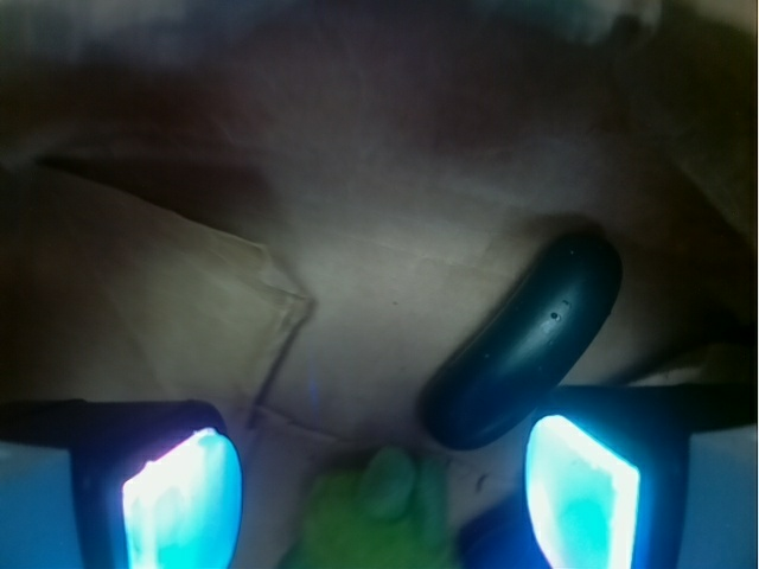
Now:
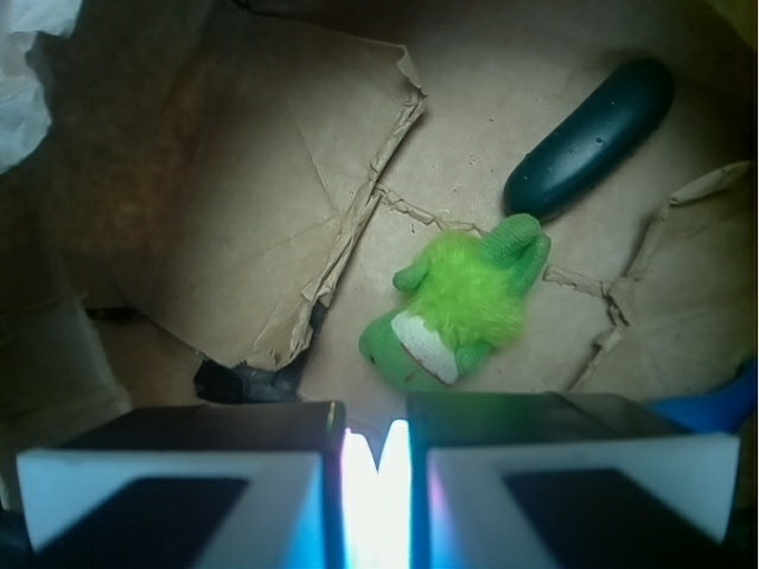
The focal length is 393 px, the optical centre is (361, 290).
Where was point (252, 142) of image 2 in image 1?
[67, 353]
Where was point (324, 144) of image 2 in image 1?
[172, 353]
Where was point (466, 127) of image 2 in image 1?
[364, 316]
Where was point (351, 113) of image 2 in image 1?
[204, 310]
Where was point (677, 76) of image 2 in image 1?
[620, 241]
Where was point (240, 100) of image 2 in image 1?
[39, 291]
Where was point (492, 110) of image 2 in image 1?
[395, 292]
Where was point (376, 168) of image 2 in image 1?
[250, 393]
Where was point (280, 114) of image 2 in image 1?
[101, 312]
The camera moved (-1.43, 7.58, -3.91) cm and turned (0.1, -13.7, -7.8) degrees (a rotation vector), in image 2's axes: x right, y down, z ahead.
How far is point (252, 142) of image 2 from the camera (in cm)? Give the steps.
Match in image 1: (67, 353)
Lens distortion: too large to triangulate
Estimated depth ≈ 17.4 cm
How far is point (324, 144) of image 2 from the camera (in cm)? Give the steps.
Match in image 1: (172, 353)
Lens distortion: small
Corrected for the turn = (172, 353) rotated by (-0.1, 13.7, 7.8) degrees = (271, 331)
Disparity in y = 331 − 144 = 187 px
Pixels from centre = 331 − 290 = 41 px
Depth = (focal length × move down − pixels from centre × move ahead) / disparity = (393 × 7.58 − 41 × (-3.91)) / 187 = (2978.94 − (-160.31)) / 187 = 3139.25 / 187 = 16.8 cm
